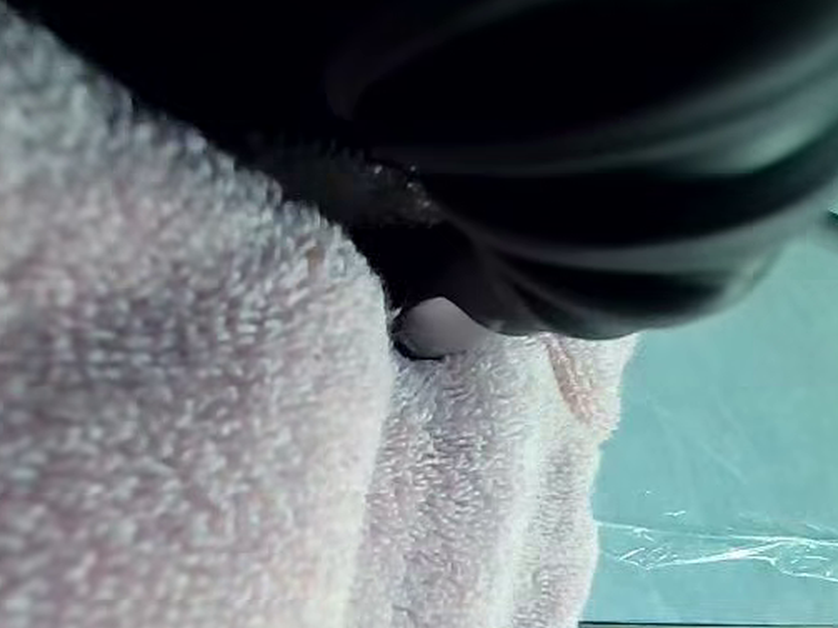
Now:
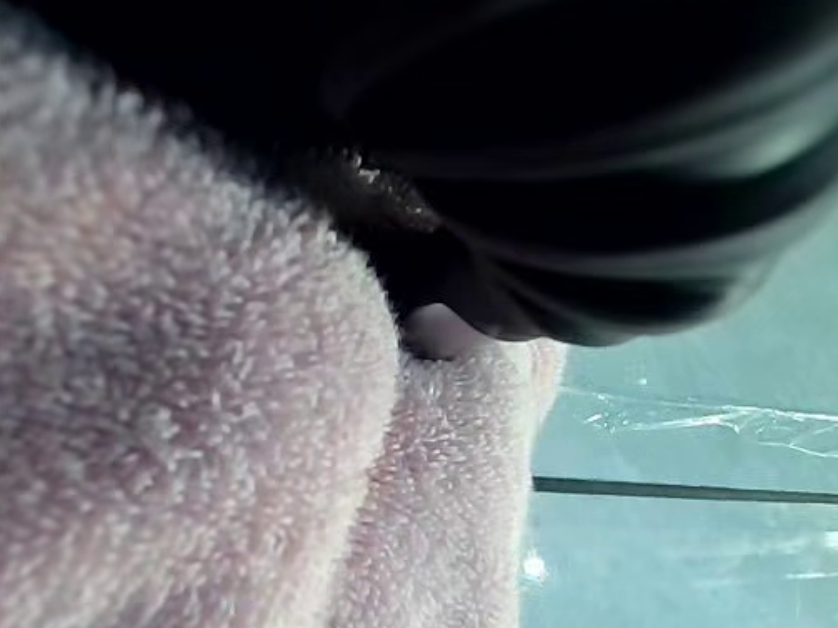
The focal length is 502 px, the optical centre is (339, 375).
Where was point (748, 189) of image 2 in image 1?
on the gripper
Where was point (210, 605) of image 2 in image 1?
out of view
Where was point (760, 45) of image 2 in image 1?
on the gripper
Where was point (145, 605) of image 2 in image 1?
out of view
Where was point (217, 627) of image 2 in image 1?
out of view
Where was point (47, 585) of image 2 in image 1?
out of view
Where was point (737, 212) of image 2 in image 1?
on the gripper
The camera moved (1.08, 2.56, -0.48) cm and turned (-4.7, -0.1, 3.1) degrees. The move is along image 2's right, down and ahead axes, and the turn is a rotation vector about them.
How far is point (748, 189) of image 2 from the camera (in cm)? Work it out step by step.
In image 1: it moves with the camera, so can't triangulate
Estimated depth ≈ 6.0 cm
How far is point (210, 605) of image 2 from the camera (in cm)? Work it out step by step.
In image 1: out of view, so can't triangulate
Estimated depth ≈ 8.8 cm
